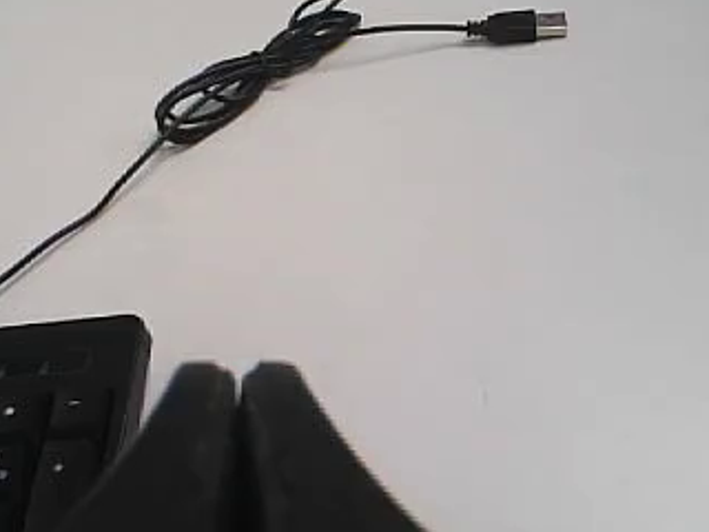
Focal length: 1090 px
* **larger camera distance the point at <136, 515> or the point at <96, 123>:** The point at <96, 123>
* **closer: the point at <273, 264> or the point at <238, 131>:** The point at <273, 264>
* **far object the point at <366, 171> vs the point at <21, 83>:** The point at <21, 83>
* **dist the point at <366, 171> to the point at <273, 264>:** 5.9 cm
* **dist the point at <96, 123> to the point at <238, 131>:** 7.1 cm
* **depth to the point at <563, 29>:** 47.6 cm
* **dist the point at <136, 515> to the point at <21, 83>:** 46.9 cm
